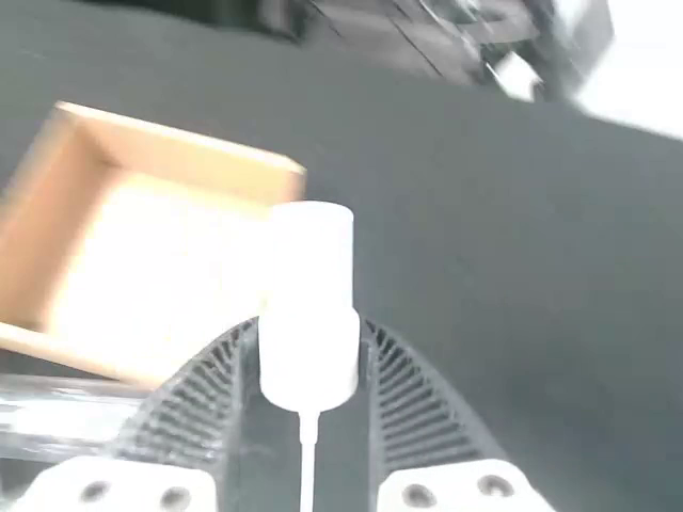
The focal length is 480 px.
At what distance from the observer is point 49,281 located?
0.307 metres

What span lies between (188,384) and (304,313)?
31mm

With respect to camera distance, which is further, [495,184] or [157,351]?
[495,184]

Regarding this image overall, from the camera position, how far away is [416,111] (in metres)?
0.388

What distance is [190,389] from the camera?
98 millimetres

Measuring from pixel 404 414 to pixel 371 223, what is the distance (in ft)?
0.826

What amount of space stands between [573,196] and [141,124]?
1.017 feet

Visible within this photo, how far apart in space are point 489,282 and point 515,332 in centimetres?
3.7

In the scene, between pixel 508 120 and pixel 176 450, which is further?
pixel 508 120

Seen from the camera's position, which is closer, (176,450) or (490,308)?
(176,450)

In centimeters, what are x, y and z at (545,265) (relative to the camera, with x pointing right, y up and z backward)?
(14.6, -1.1, -33.8)

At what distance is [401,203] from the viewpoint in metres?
0.351

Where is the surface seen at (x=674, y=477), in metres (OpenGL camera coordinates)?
(0.201, -0.135, -0.284)

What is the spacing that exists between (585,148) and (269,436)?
317 mm

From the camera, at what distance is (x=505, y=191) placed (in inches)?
14.22

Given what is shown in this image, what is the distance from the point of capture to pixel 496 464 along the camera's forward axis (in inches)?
3.16

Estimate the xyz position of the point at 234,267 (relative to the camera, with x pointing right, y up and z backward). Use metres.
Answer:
(-0.068, -0.012, -0.321)

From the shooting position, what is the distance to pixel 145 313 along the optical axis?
11.94 inches

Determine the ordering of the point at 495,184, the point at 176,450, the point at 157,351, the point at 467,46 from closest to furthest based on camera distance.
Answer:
the point at 176,450 → the point at 157,351 → the point at 495,184 → the point at 467,46

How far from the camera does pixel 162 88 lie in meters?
0.380

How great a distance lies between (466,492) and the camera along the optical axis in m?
0.076

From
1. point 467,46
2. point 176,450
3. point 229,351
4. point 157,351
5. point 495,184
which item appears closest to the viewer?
point 176,450

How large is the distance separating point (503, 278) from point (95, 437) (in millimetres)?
263
